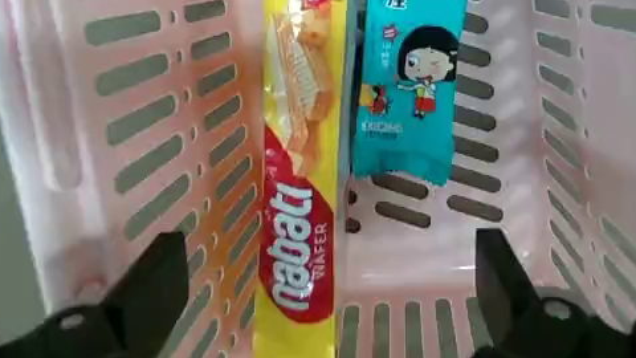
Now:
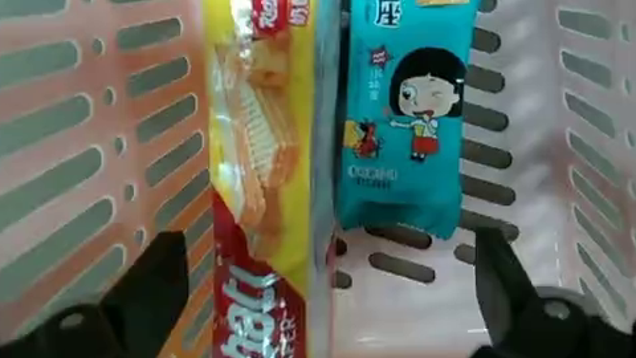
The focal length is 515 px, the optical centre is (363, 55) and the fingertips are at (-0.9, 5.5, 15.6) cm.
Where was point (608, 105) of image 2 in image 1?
[570, 70]
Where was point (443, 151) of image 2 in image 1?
[439, 110]
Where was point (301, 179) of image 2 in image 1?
[334, 116]
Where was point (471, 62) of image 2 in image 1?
[463, 41]
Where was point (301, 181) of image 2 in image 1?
[334, 117]
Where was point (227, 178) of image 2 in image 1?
[278, 115]
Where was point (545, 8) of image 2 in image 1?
out of view
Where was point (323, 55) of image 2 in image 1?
[350, 25]
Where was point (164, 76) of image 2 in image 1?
[214, 45]
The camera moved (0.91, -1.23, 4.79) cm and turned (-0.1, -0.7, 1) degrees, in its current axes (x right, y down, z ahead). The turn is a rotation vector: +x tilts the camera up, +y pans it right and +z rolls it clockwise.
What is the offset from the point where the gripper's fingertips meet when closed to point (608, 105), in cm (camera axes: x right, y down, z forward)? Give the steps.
In image 1: (570, 70)
Lens distortion: small
Corrected for the turn = (570, 70) rotated by (0.1, 0.7, -1) degrees = (578, 65)
Parallax in y = 65 - 105 = -40 px
Pixels from centre = 65 - 55 = 10 px
Depth = (focal length × move down - pixels from centre × move ahead) / parallax = (515 × (-1.23) - 10 × 4.79) / (-40) = (-633.45 - 47.9) / (-40) = -681.35 / (-40) = 17.0 cm
Right of the camera = (x - centre x) × depth / focal length = (608 - 363) × 17.0 / 515 = 8.1 cm
Down from the camera = (y - centre y) × depth / focal length = (105 - 55) × 17.0 / 515 = 1.7 cm
Offset = (right, down, depth) - fingertips = (8.1, 1.7, 17.0) - (-0.9, 5.5, 15.6) = (9.0, -3.8, 1.4) cm
Is that point where the fingertips would close? no
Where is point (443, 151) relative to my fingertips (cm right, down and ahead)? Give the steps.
In image 1: (439, 110)
Lens distortion: small
Corrected for the turn = (439, 110) rotated by (0.1, 0.7, -1) degrees = (446, 108)
Parallax in y = 108 - 151 = -43 px
Pixels from centre = 108 - 55 = 53 px
Depth = (focal length × move down - pixels from centre × move ahead) / parallax = (515 × (-1.23) - 53 × 4.79) / (-43) = (-633.45 - 253.87) / (-43) = -887.32 / (-43) = 20.6 cm
Right of the camera = (x - centre x) × depth / focal length = (443 - 363) × 20.6 / 515 = 3.2 cm
Down from the camera = (y - centre y) × depth / focal length = (151 - 55) × 20.6 / 515 = 3.8 cm
Offset = (right, down, depth) - fingertips = (3.2, 3.8, 20.6) - (-0.9, 5.5, 15.6) = (4.1, -1.7, 5.0) cm
Is that point where the fingertips would close? no
